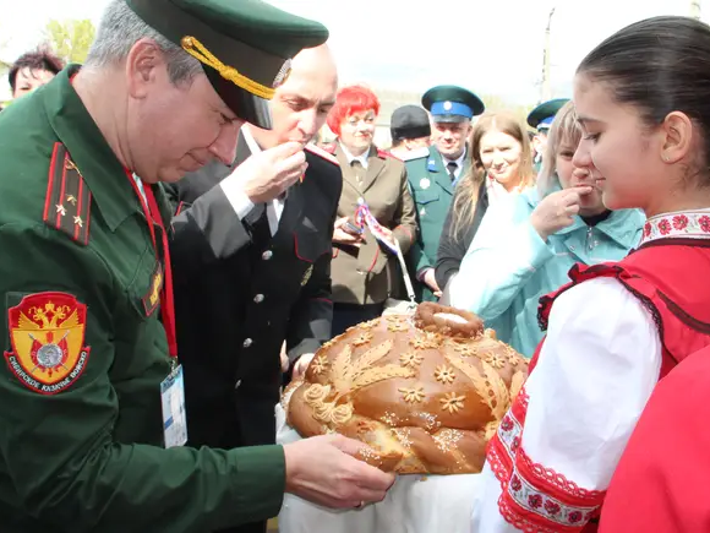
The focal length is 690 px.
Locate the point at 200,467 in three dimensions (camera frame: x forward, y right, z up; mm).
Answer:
(1466, -326, -423)

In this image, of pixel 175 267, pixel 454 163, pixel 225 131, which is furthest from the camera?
pixel 454 163

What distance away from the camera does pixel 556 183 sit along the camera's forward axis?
8.98 ft

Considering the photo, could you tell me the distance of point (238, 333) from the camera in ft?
7.76

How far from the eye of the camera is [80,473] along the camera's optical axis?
1.31m

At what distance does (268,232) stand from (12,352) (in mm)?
1244

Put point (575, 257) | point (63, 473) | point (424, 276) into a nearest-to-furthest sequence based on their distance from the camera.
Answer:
1. point (63, 473)
2. point (575, 257)
3. point (424, 276)

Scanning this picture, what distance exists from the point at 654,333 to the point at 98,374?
1.06 meters

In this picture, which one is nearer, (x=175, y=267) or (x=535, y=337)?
(x=175, y=267)

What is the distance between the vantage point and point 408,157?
6188 millimetres

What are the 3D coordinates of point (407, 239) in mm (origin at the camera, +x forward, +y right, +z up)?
(5354, 402, 208)

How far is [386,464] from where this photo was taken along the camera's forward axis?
6.19 feet

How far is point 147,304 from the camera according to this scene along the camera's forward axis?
58.1 inches

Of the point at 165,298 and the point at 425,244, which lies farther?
the point at 425,244

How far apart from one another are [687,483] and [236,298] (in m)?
1.81

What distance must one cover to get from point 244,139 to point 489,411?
4.22 feet

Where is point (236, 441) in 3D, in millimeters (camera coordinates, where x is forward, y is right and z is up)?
(2486, -422, -625)

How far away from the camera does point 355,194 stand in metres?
5.28

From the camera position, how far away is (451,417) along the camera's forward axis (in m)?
1.97

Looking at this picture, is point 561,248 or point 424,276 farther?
point 424,276

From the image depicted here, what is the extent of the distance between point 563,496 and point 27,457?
1.01m

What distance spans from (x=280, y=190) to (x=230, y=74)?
2.27 feet

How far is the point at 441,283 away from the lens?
12.4ft
